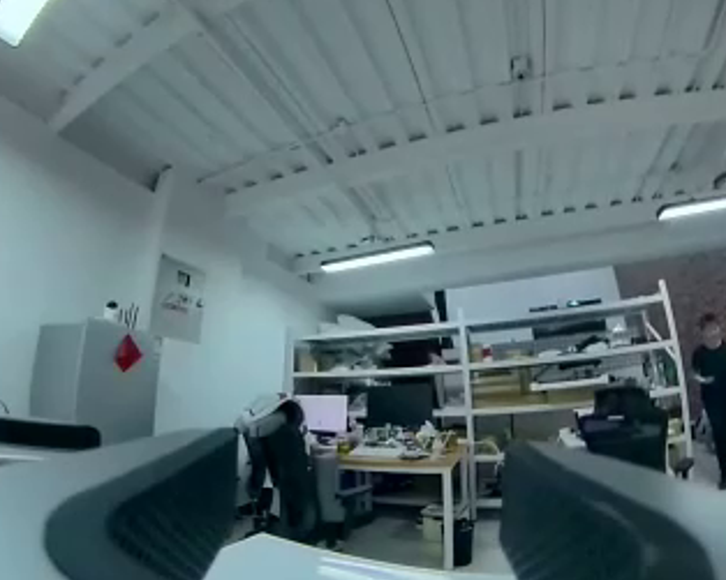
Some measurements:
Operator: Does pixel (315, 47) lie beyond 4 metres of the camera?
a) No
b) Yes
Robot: a
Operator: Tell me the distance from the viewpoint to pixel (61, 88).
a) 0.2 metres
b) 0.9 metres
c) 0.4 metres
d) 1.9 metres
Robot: d
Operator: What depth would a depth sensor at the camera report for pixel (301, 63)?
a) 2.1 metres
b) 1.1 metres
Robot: a
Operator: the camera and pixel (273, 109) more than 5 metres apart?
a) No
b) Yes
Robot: a
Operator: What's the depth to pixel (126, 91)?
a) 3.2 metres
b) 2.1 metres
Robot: b
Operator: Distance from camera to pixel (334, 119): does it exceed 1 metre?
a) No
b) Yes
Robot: b
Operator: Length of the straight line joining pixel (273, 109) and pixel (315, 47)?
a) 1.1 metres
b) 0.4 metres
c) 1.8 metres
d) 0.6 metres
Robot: d
